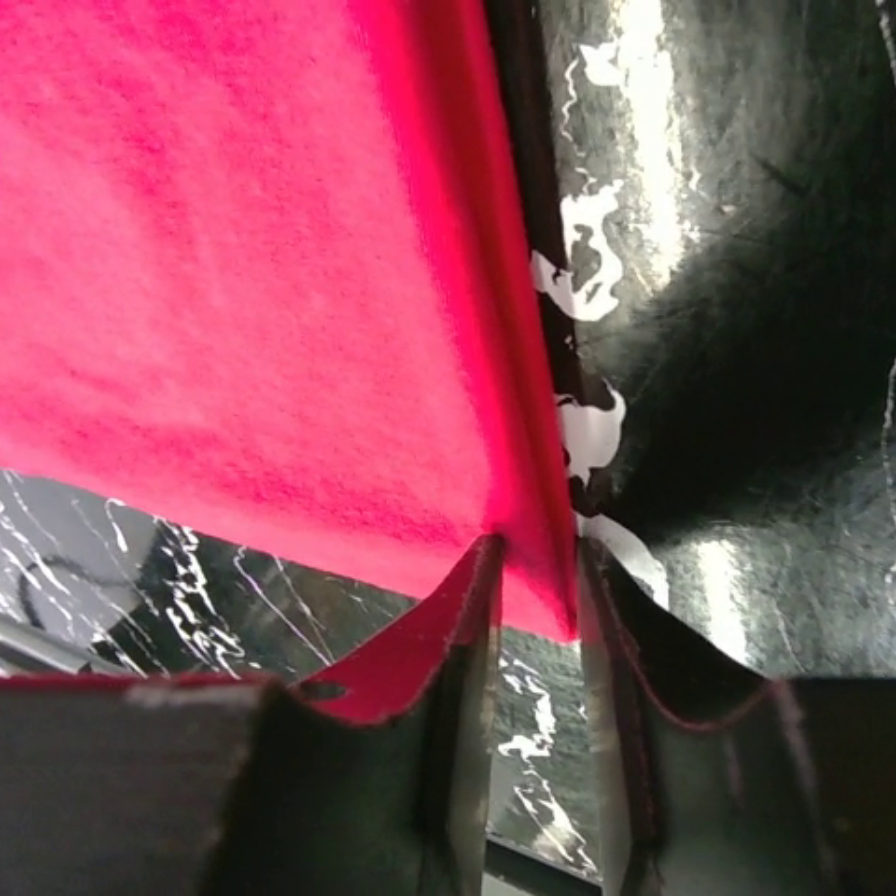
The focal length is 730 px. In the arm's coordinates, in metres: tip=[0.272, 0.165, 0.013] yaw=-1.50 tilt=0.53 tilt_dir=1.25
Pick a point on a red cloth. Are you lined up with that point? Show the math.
Red cloth: at (238, 299)
Going straight down, the gripper lands at: (538, 551)
Offset right in the image ~ -0.061 m
Offset up in the image ~ 0.044 m
Image right, in the arm's axes = (cos(yaw), sin(yaw)) = (cos(-1.50), sin(-1.50)) = (0.071, -0.997)
Image up, in the arm's axes = (-sin(yaw), cos(yaw)) = (0.997, 0.071)
Move = offset right * image right + offset up * image up = -0.061 * (0.071, -0.997) + 0.044 * (0.997, 0.071) = (0.040, 0.064) m
Target = tip + move = (0.272, 0.165) + (0.040, 0.064) = (0.312, 0.229) m
Distance to move = sqrt(0.040**2 + 0.064**2) = 0.075 m
Lined up (within 0.02 m)? 0.075 >= 0.02, so no
